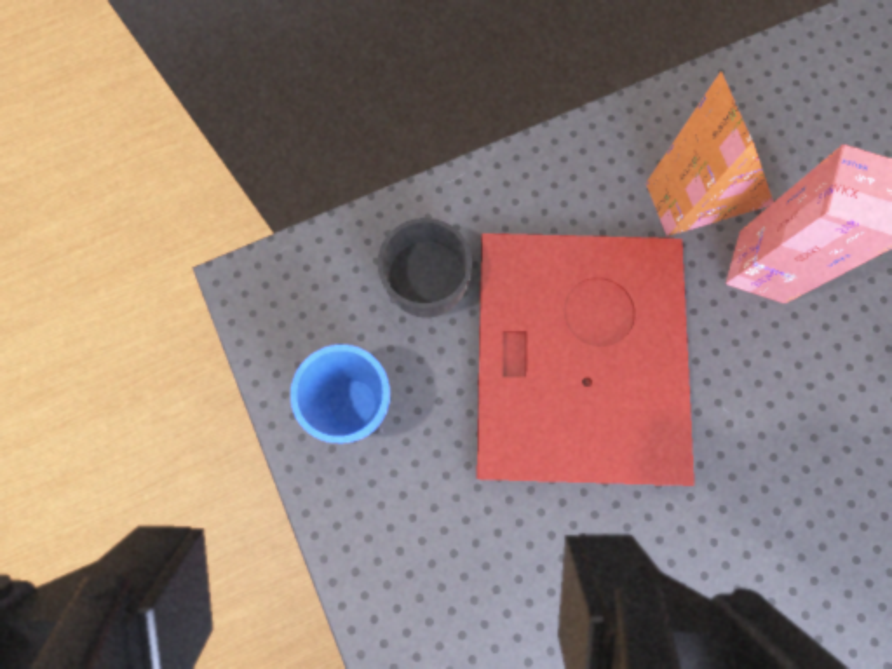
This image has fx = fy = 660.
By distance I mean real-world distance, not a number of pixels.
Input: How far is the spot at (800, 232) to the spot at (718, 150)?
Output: ~0.06 meters
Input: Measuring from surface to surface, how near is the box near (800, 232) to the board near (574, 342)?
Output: ~0.03 meters
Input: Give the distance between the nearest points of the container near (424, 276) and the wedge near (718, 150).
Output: ~0.14 meters
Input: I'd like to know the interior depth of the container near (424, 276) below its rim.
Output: ~0.03 meters
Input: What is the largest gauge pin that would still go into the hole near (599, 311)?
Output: ~0.05 meters
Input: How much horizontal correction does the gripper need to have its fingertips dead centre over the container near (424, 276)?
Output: ~0.15 meters
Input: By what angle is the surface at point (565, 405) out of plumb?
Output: ~90 deg
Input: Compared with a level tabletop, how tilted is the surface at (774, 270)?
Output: ~90 deg
